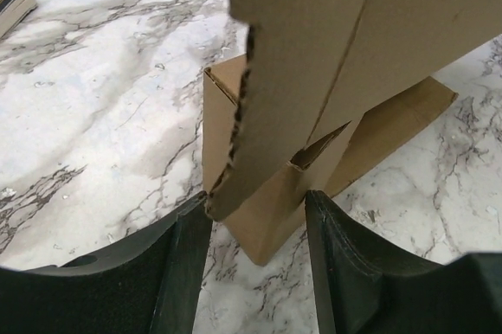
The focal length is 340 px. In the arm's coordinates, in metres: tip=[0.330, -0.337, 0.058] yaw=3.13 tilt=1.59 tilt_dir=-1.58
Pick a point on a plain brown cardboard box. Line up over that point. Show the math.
Plain brown cardboard box: pixel (270, 215)
Where the gripper would land: (258, 198)
Gap right in the picture ≈ 0.005 m
Gap up in the picture ≈ -0.012 m
Picture right, in the arm's axes = (cos(yaw), sin(yaw)) = (cos(3.13), sin(3.13)) = (-1.000, 0.012)
Picture up, in the arm's axes = (-sin(yaw), cos(yaw)) = (-0.012, -1.000)
Move = gap right × picture right + gap up × picture up = 0.005 × (-1.000, 0.012) + (-0.012) × (-0.012, -1.000) = (-0.005, 0.012) m
New position = tip + move = (0.330, -0.337) + (-0.005, 0.012) = (0.325, -0.325) m
Distance to move = √((-0.005)² + 0.012²) = 0.013 m
Lined up before moving (within 0.02 m)? 0.013 < 0.02, so yes
